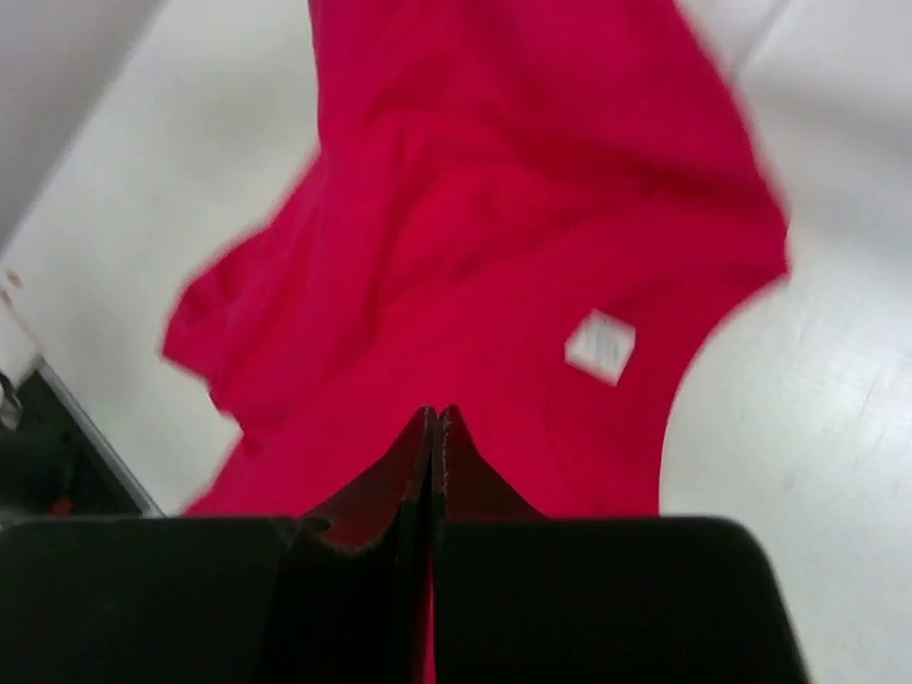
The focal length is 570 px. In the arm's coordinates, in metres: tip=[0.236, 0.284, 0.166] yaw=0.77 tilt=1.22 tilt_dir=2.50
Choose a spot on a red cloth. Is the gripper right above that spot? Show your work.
Red cloth: at (533, 164)
Where the gripper would land: (563, 468)
Gap right in the picture ~ 0.000 m
Gap up in the picture ~ 0.156 m
Picture right, in the arm's axes = (cos(yaw), sin(yaw)) = (cos(0.77), sin(0.77)) = (0.718, 0.696)
Picture up, in the arm's axes = (-sin(yaw), cos(yaw)) = (-0.696, 0.718)
Move = gap right * picture right + gap up * picture up = 0.000 * (0.718, 0.696) + 0.156 * (-0.696, 0.718) = (-0.109, 0.112) m
Goal = tip + move = (0.236, 0.284) + (-0.109, 0.112) = (0.127, 0.396) m
Distance to move = sqrt((-0.109)**2 + 0.112**2) = 0.156 m
Lined up (within 0.02 m)? 0.156 >= 0.02, so no
